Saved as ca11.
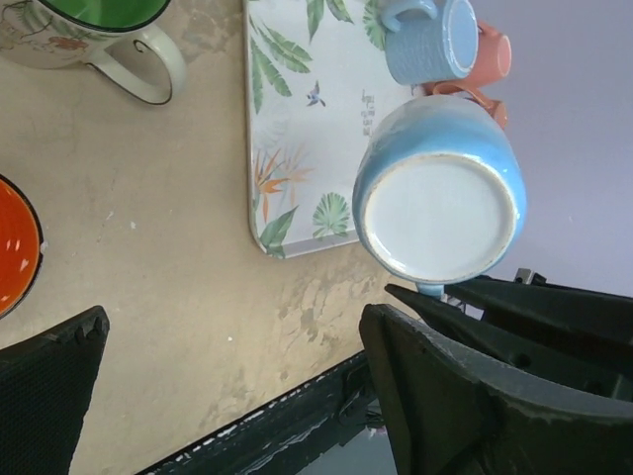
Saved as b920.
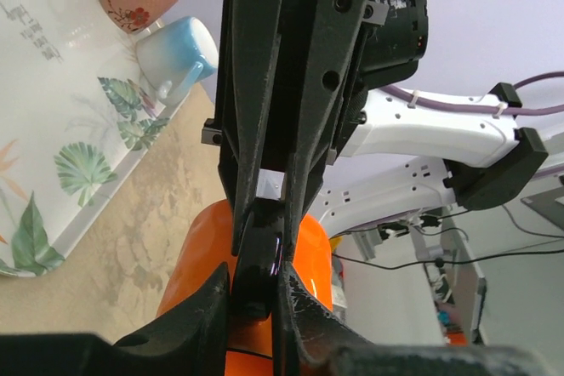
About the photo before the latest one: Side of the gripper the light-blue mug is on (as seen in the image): right
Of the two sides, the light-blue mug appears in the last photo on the left.
